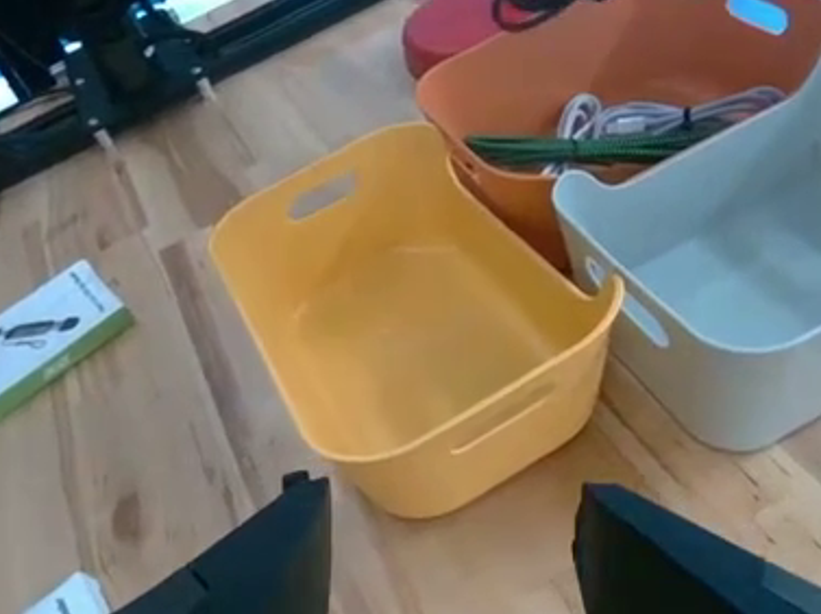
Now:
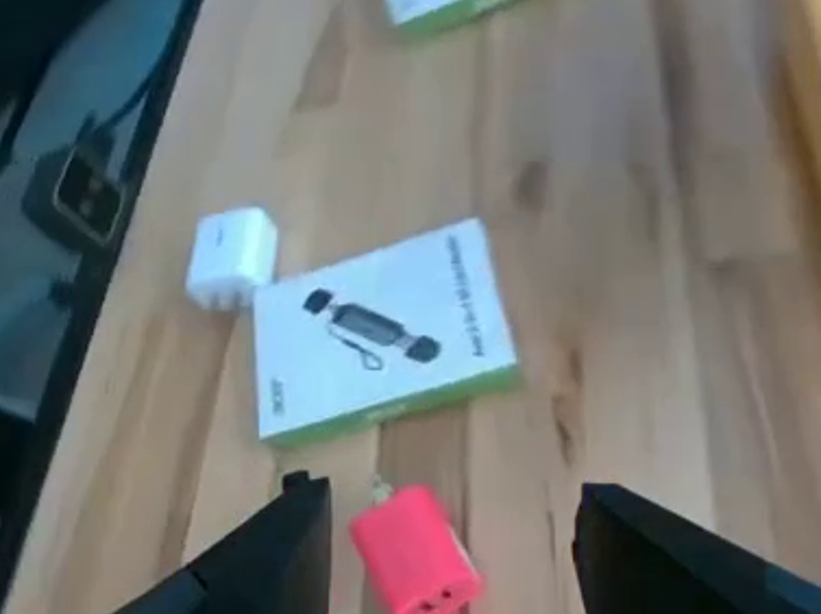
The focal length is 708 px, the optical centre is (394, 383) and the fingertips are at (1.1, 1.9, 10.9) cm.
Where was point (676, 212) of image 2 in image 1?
[247, 498]
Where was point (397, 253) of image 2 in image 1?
out of view
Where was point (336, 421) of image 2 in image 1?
out of view
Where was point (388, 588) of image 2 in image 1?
out of view
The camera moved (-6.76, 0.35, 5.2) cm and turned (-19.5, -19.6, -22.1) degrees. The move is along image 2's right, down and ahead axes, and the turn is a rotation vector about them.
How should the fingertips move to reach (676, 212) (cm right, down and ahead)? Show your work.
Same point in image 1: (247, 498)
Lens distortion: small
With the camera's turn undone = (247, 498) rotated by (19.5, 19.6, 22.1) degrees = (503, 242)
Disparity in x = 503 - 676 = -173 px
Pixels from centre = 503 - 394 = 109 px
Depth = (focal length × move right - pixels from centre × move ahead) / disparity = (708 × (-6.76) - 109 × 5.2) / (-173) = (-4786.08 - 566.8) / (-173) = -5352.88 / (-173) = 30.9 cm
Right of the camera = (x - centre x) × depth / focal length = (676 - 394) × 30.9 / 708 = 12.3 cm
Down from the camera = (y - centre y) × depth / focal length = (212 - 383) × 30.9 / 708 = -7.5 cm
From the fingertips = (right, down, depth) - fingertips = (12.3, -7.5, 30.9) - (1.1, 1.9, 10.9) = (11.2, -9.4, 20.0) cm
Would the fingertips close on that exact spot? no
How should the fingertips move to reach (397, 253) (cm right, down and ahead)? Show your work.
Same point in image 1: out of view, so can't triangulate
Estimated depth ≈ 32.9 cm
Right of the camera = (x - centre x) × depth / focal length = (397 - 394) × 32.9 / 708 = 0.1 cm
Down from the camera = (y - centre y) × depth / focal length = (253 - 383) × 32.9 / 708 = -6.0 cm
From the fingertips = (right, down, depth) - fingertips = (0.1, -6.0, 32.9) - (1.1, 1.9, 10.9) = (-1.0, -7.9, 22.0) cm
Would the fingertips close on that exact spot? no
